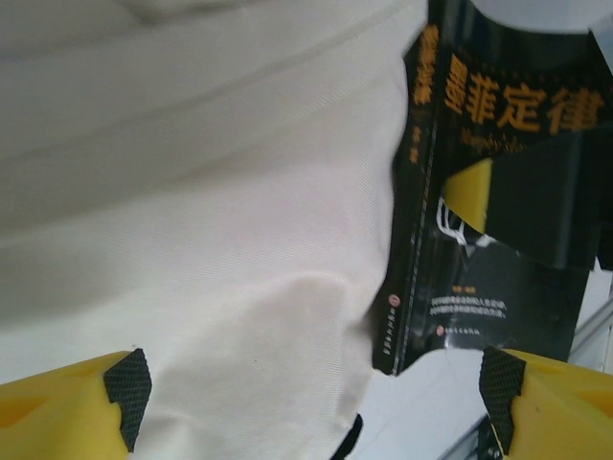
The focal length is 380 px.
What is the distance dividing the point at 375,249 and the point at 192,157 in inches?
4.09

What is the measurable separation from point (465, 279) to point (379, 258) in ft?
0.265

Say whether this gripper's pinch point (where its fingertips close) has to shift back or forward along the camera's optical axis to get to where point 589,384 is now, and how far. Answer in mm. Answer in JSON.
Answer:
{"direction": "back", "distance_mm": 23}

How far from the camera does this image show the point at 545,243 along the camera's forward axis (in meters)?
0.162

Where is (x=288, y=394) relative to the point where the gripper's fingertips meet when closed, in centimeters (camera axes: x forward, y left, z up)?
(8.5, 1.0, -4.4)

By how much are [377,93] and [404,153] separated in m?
0.055

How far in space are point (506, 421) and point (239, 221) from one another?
0.092 meters

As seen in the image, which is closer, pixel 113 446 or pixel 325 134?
pixel 113 446

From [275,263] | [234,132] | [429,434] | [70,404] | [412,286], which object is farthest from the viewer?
[429,434]

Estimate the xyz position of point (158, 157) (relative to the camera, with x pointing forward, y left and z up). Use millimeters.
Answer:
(103, 41, 20)

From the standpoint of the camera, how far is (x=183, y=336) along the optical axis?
14.1 cm

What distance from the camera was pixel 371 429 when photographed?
0.924 ft

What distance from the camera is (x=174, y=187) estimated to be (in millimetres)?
110

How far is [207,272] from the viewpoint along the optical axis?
0.129 m

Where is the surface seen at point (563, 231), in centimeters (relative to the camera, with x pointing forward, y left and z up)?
(15.8, -10.9, -0.1)

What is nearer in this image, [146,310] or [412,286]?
[146,310]

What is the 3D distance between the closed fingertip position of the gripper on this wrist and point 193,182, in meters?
0.063

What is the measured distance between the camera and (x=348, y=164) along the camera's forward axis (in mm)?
147

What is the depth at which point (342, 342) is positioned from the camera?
190mm

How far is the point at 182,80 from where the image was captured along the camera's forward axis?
0.330 feet

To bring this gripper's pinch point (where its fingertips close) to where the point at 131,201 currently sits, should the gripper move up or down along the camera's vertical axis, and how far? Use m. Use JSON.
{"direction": "up", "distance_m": 0.043}

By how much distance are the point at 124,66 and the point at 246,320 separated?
104mm

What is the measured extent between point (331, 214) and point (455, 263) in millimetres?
117

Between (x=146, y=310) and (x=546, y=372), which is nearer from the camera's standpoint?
(x=546, y=372)

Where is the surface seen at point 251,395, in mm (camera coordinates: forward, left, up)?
(169, 25, -75)

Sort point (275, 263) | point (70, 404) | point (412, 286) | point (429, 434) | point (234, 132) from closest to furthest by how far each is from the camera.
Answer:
point (70, 404), point (234, 132), point (275, 263), point (412, 286), point (429, 434)

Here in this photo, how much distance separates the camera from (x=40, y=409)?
0.067 meters
